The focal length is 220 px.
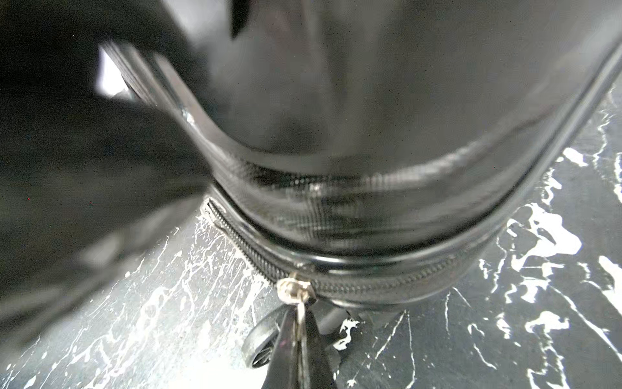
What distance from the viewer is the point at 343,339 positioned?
0.158m

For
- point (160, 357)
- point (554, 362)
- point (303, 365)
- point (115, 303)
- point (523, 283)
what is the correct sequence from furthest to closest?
point (115, 303) → point (160, 357) → point (523, 283) → point (554, 362) → point (303, 365)

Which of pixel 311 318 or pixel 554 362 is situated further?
pixel 554 362

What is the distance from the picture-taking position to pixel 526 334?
0.136 m

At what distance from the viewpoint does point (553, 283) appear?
0.480 feet

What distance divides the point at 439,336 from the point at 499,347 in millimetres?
33

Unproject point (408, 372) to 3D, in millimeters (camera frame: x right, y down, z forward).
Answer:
(68, 106, 140)

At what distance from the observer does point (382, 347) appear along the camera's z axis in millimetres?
150

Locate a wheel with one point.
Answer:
(260, 341)

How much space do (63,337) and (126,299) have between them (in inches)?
2.70

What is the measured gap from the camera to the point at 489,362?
134mm

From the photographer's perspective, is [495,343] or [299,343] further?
[495,343]

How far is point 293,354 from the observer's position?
63 mm

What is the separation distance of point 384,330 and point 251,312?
0.106 meters

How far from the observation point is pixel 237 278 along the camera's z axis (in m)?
0.206

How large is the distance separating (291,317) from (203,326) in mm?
155

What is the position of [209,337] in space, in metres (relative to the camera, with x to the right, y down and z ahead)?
(-0.078, 0.111, 0.184)

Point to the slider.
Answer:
(293, 287)

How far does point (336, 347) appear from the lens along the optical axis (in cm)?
15.2
